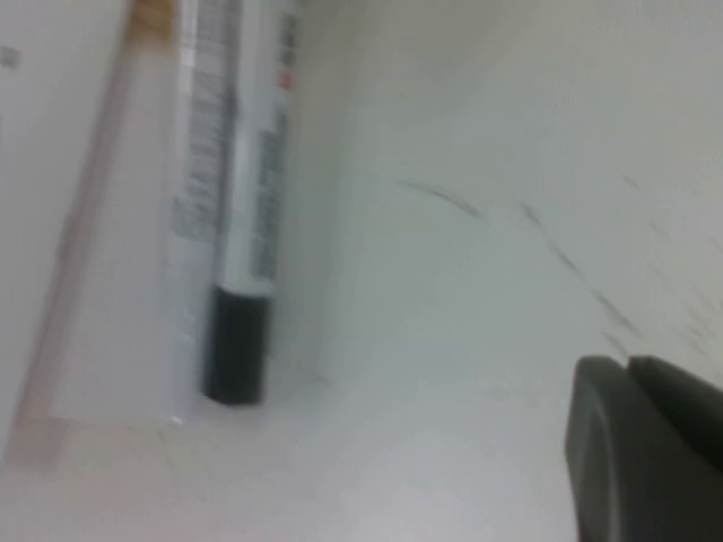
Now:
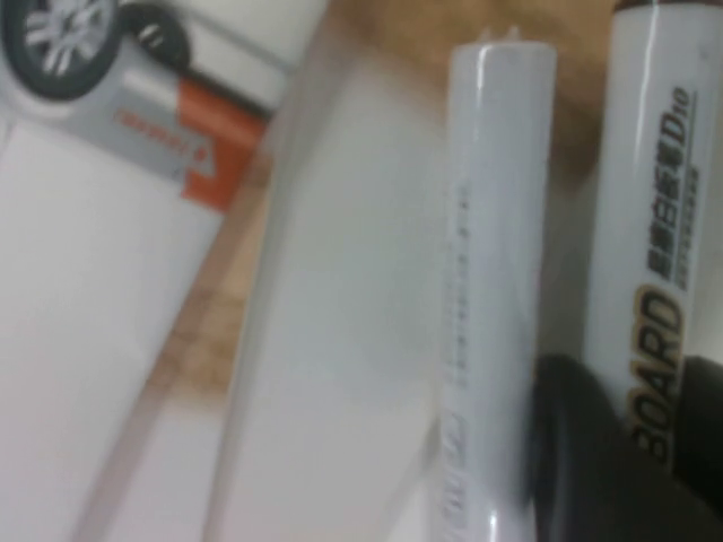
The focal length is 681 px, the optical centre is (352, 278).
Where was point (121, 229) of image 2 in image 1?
out of view
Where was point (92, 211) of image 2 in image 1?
out of view
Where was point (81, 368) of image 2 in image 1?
[75, 28]
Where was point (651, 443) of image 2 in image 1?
on the gripper
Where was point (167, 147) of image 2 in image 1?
out of view
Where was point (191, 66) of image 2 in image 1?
out of view
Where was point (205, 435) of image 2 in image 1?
[160, 76]
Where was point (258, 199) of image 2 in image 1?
out of view
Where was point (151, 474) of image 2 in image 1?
[130, 105]
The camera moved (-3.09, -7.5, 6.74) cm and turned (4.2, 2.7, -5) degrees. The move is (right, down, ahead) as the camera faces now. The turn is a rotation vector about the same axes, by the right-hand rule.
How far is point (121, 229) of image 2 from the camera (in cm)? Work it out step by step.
In image 1: out of view, so can't triangulate
Depth ≈ 11.3 cm
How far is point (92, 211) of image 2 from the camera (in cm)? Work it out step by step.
In image 1: out of view, so can't triangulate
Depth ≈ 11.2 cm
